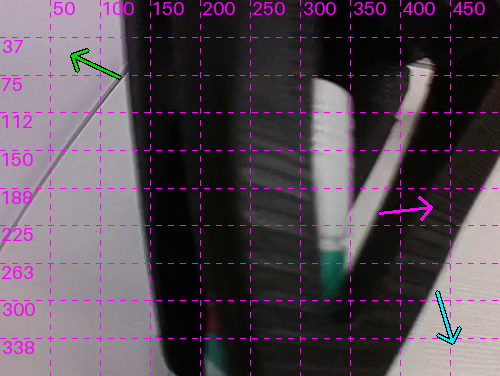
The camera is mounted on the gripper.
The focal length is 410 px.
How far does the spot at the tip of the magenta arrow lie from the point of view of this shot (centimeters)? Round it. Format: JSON {"value_cm": 5}
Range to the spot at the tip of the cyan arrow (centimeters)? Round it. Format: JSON {"value_cm": 37}
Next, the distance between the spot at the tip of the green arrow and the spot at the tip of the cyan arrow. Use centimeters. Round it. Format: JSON {"value_cm": 74}
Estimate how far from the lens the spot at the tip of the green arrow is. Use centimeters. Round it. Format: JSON {"value_cm": 67}
